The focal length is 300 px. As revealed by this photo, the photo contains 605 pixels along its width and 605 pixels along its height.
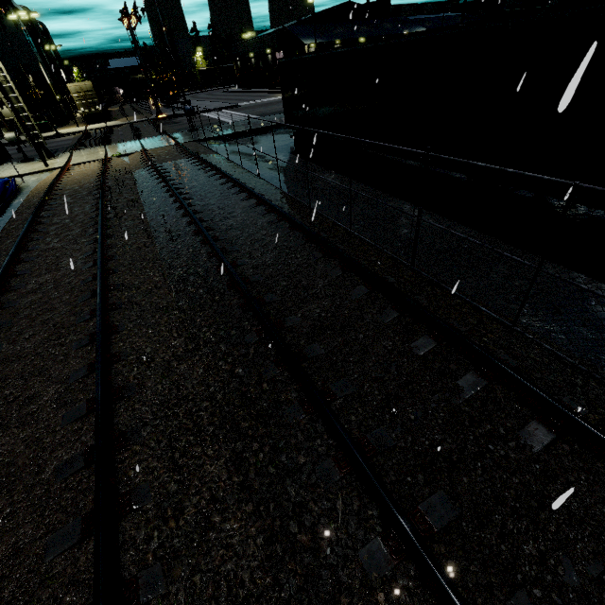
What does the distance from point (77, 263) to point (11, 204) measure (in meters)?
9.16

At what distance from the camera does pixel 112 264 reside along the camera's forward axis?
23.3 feet

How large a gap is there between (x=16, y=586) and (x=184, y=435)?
1692mm

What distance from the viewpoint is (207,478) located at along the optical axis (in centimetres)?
321

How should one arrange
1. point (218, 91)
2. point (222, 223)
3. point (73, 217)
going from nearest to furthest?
point (222, 223)
point (73, 217)
point (218, 91)

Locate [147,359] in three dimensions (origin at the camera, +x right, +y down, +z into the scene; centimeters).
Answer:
(-235, 87, 459)

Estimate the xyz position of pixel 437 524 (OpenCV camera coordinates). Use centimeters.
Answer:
(116, 192, 262)

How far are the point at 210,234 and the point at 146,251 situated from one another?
1.62 metres

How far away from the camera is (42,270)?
725 cm

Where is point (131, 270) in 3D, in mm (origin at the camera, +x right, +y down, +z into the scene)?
(-3849, -714, 6824)

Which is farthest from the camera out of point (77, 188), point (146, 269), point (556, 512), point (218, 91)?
point (218, 91)

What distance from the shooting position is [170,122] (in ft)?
106

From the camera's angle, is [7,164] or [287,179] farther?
[7,164]

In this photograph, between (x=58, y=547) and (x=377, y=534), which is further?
(x=58, y=547)

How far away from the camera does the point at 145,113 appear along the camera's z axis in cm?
4097

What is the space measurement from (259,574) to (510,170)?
499cm

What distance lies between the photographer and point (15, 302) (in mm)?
6199

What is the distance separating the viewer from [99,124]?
3616 centimetres

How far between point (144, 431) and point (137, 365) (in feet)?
3.92

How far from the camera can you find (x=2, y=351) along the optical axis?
16.6ft

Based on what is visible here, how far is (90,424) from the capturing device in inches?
148

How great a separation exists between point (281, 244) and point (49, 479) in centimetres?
550

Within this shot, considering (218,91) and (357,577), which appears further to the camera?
(218,91)
